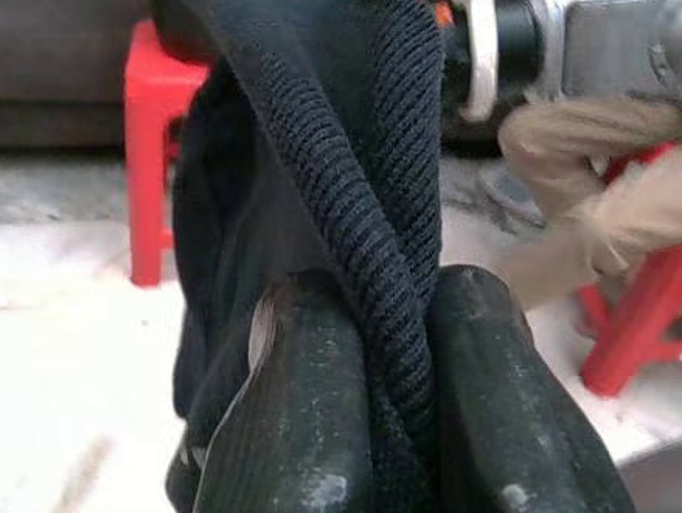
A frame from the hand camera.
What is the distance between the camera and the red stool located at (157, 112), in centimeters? About 101.3 centimeters.
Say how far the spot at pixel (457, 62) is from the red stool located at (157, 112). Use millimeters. About 801 millimeters.
